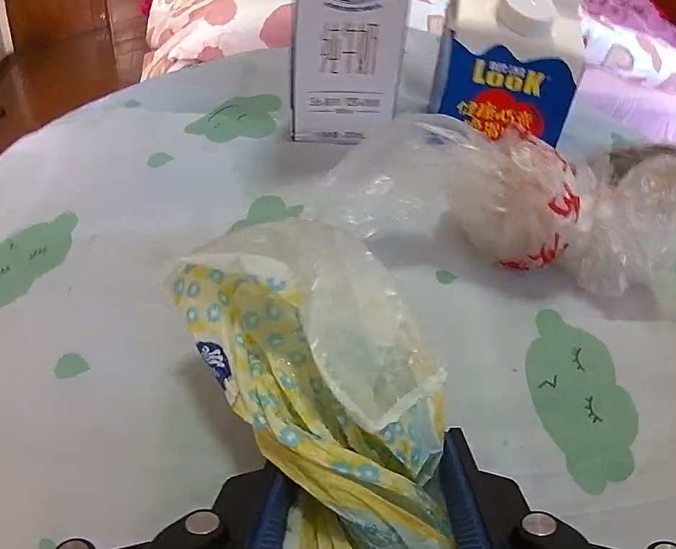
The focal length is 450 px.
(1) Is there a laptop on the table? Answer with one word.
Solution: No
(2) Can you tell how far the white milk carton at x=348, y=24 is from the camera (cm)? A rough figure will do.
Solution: It's roughly 19 centimeters from the lens.
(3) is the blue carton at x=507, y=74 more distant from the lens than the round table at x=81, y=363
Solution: yes
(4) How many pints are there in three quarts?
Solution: There are 6 pints in three quarts.
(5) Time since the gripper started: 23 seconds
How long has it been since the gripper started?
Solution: It has been 23 seconds since the gripper started.
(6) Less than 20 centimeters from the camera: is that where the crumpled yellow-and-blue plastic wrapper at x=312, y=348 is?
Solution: yes
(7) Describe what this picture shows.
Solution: A gripper holds a crumpled, patterned plastic wrapper over a table covered with a pale cloth with green cartoon shapes, with two cartons and some clear plastic bags behind it.
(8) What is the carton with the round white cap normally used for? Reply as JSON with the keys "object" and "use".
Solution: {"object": "carton", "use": "holding and pouring a drink"}
